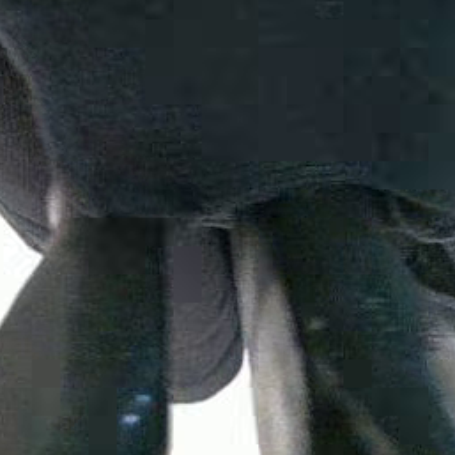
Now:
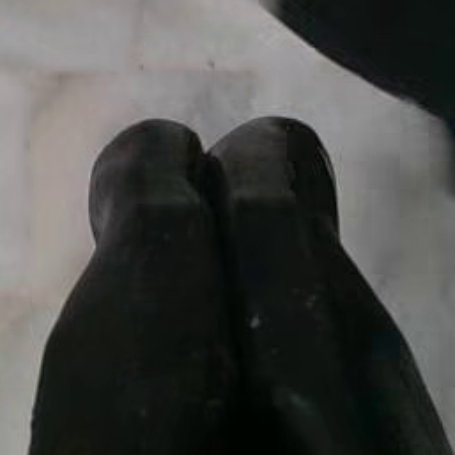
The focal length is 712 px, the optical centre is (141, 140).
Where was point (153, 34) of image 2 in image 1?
hidden
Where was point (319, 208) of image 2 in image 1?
on the gripper
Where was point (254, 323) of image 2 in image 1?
on the gripper
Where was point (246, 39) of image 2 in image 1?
hidden
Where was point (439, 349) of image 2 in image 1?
out of view
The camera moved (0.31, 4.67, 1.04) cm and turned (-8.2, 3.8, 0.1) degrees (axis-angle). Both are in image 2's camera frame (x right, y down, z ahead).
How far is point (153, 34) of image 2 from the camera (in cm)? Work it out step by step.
In image 1: hidden, so can't triangulate
Depth by eye ≈ 76.9 cm
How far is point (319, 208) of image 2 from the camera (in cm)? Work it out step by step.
In image 1: it moves with the camera, so can't triangulate
Depth by eye ≈ 7.5 cm
